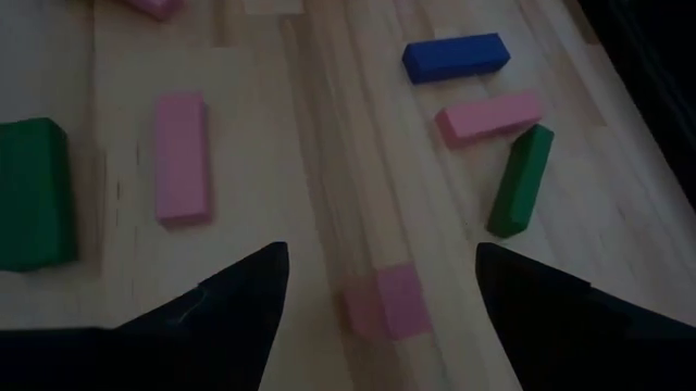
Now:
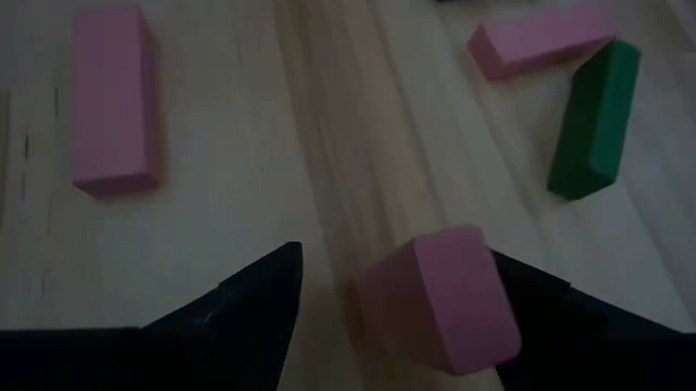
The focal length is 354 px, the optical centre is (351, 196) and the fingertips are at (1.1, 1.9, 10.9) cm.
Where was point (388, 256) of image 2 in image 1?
[369, 276]
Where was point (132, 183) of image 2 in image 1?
[193, 218]
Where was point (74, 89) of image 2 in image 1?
[155, 152]
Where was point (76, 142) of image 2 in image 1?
[158, 190]
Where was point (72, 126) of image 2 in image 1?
[149, 175]
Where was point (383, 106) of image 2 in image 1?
[370, 167]
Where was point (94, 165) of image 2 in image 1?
[168, 206]
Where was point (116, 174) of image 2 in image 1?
[185, 213]
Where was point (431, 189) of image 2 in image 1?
[402, 229]
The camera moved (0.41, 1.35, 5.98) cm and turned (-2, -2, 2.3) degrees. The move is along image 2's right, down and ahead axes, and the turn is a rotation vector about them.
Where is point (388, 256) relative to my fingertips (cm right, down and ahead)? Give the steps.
Same point in image 1: (369, 276)
Lens distortion: small
Without the rotation = (369, 276) rotated by (2, 2, -2.3) degrees = (384, 262)
Disparity in y = 262 - 256 = 6 px, too small to triangulate
Estimated depth ≈ 8.6 cm
Right of the camera = (x - centre x) * depth / focal length = (388 - 351) * 8.6 / 354 = 0.9 cm
Down from the camera = (y - centre y) * depth / focal length = (256 - 196) * 8.6 / 354 = 1.5 cm
Offset = (right, down, depth) - fingertips = (0.9, 1.5, 8.6) - (1.1, 1.9, 10.9) = (-0.2, -0.4, -2.3) cm
Would the fingertips close on that exact spot? maybe
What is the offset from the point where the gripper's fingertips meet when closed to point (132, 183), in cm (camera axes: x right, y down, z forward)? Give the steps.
Same point in image 1: (193, 218)
Lens distortion: small
Without the rotation = (193, 218) rotated by (2, 2, -2.3) degrees = (209, 211)
Disparity in x = 209 - 132 = 77 px
Pixels from centre = 209 - 351 = -142 px
Depth = (focal length * move right - pixels from centre * move ahead) / disparity = (354 * 0.41 - (-142) * 5.98) / 77 = (145.14 - (-849.16)) / 77 = 994.3 / 77 = 12.9 cm
Right of the camera = (x - centre x) * depth / focal length = (132 - 351) * 12.9 / 354 = -8.0 cm
Down from the camera = (y - centre y) * depth / focal length = (183 - 196) * 12.9 / 354 = -0.5 cm
Offset = (right, down, depth) - fingertips = (-8.0, -0.5, 12.9) - (1.1, 1.9, 10.9) = (-9.1, -2.4, 2.0) cm
Would the fingertips close on that exact spot? no
